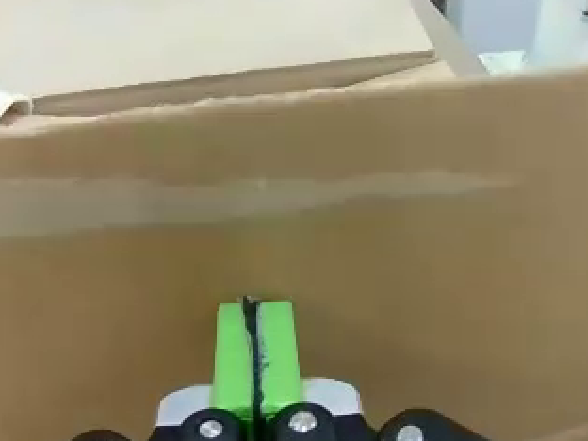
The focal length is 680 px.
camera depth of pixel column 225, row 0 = 403 mm
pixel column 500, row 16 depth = 2106 mm
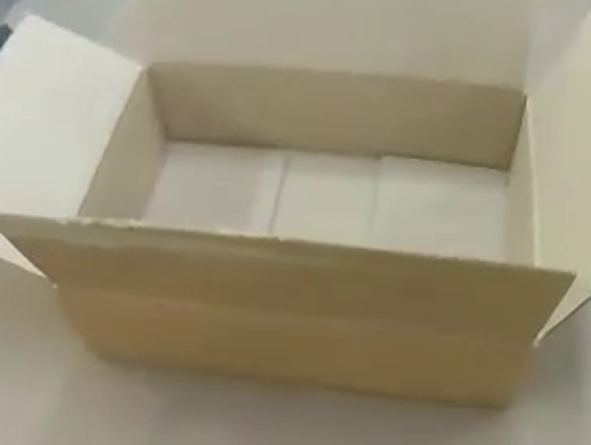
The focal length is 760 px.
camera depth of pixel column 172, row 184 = 730 mm
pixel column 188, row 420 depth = 579 mm
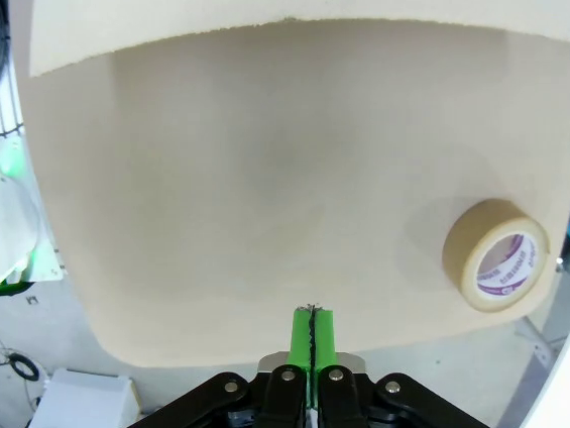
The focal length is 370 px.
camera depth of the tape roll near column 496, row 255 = 336 mm
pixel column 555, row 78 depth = 292 mm
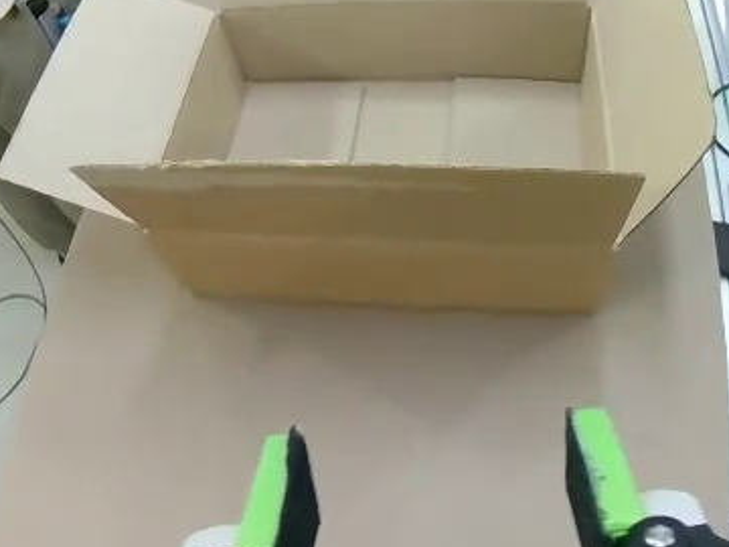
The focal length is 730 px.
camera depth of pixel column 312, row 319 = 607 mm
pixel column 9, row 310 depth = 1706 mm
